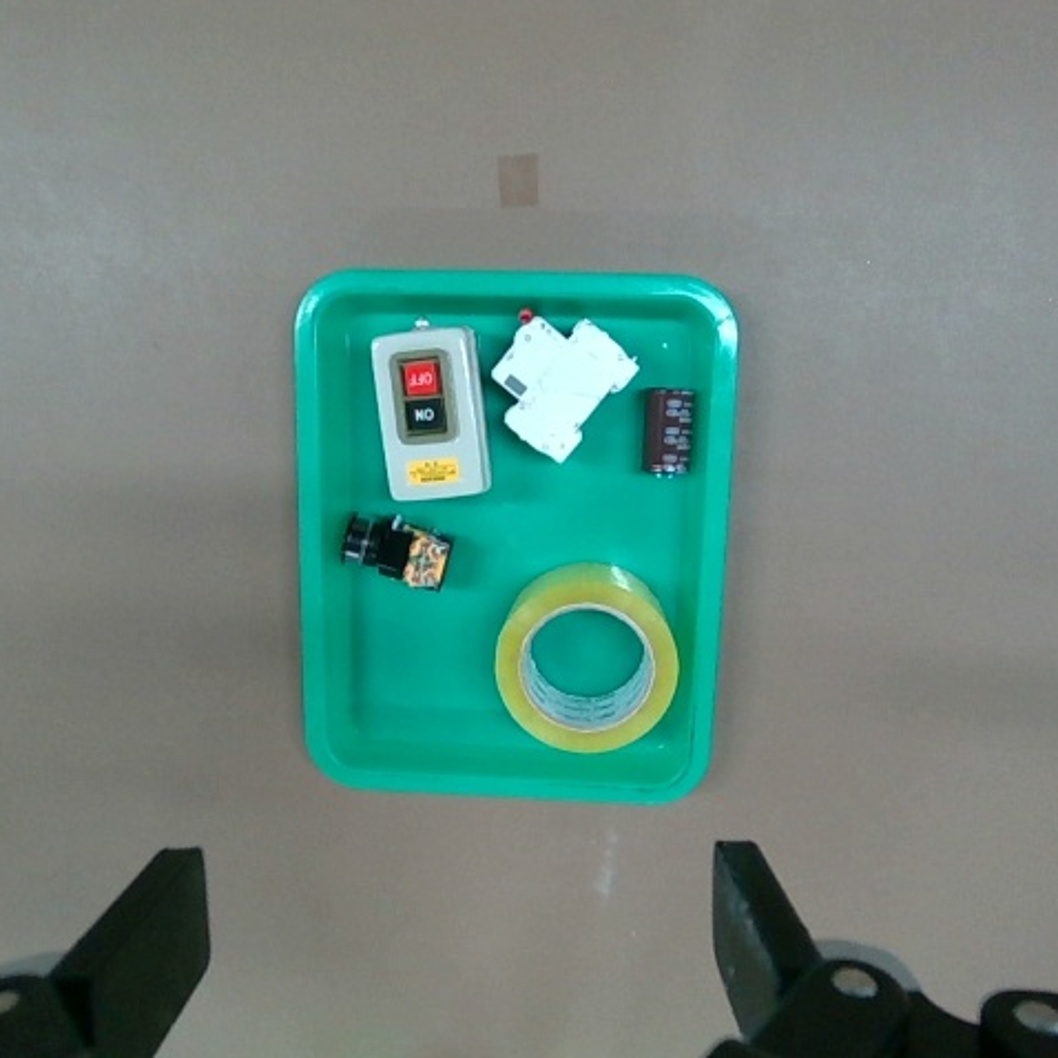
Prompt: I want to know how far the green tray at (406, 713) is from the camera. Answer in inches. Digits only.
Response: 22.8

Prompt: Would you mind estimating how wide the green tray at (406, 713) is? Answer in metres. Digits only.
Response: 0.259

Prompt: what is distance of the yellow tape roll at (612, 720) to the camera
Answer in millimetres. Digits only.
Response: 527

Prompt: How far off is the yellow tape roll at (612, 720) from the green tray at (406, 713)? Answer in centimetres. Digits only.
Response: 14.3

